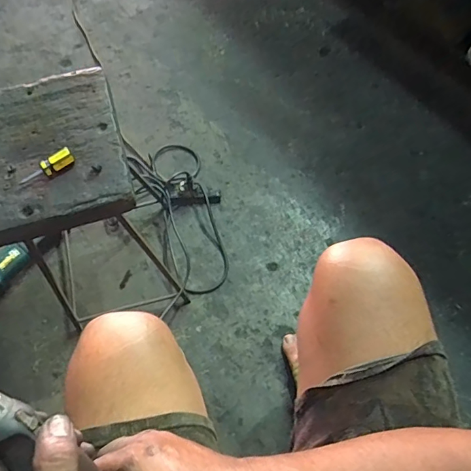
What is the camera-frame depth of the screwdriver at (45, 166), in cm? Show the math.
Edges: (19, 184), (72, 153)
Real span across the view ~ 8.4 cm
Span in pixels = sqrt((72 - 19)**2 + (184 - 153)**2) = 61 px
Focal length ~ 450 px
Depth = focal length * real span / span in pixels = 450 * 8.4 / 61 = 62.0 cm
